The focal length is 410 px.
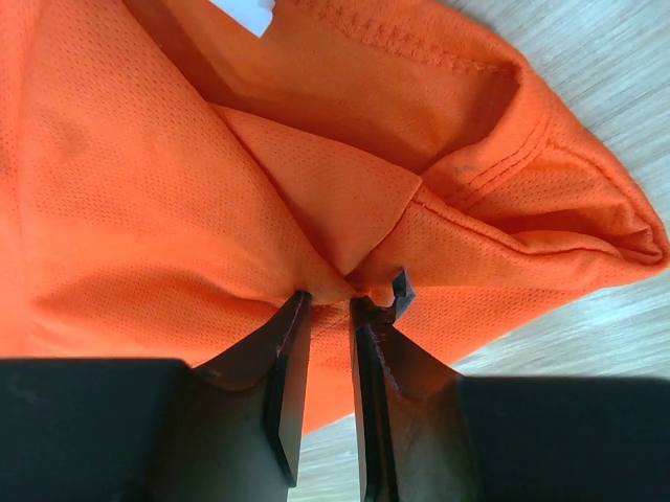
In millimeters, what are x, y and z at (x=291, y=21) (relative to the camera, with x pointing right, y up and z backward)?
(-10, 53, -95)

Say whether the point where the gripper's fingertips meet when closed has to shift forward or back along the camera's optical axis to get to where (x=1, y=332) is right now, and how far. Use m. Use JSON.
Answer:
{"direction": "forward", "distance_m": 0.039}

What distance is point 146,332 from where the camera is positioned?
157 millimetres

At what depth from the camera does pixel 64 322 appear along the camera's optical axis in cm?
16.0

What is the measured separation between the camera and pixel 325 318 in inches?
5.73

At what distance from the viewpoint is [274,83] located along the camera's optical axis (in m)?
0.10

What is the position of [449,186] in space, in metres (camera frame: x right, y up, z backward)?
(0.031, 0.017, -0.111)

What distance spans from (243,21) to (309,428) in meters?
0.18

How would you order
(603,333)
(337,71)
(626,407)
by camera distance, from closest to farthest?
(626,407) → (337,71) → (603,333)

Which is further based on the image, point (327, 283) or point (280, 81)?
point (327, 283)

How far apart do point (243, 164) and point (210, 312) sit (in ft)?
0.20

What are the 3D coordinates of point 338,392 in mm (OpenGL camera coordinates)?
(1, -64, -183)

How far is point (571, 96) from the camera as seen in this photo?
9.5 centimetres

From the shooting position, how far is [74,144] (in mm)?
115

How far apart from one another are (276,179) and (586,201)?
8.4cm

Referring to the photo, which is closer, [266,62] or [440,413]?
[440,413]

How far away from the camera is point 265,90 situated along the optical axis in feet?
0.35

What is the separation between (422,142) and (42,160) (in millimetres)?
109

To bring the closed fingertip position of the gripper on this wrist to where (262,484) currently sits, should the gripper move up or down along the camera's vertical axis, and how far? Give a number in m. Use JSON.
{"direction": "down", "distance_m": 0.024}

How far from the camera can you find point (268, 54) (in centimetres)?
10.1

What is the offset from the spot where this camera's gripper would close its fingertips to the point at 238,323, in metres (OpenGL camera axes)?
(-0.033, -0.009, -0.001)

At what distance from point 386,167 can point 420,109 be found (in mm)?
17

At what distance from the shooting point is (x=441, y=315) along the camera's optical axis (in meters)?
0.14

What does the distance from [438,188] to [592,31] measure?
0.05 metres

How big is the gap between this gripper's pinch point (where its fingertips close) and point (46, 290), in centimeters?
10.7

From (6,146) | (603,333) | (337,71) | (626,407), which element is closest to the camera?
(626,407)

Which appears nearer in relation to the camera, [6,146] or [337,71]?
[337,71]
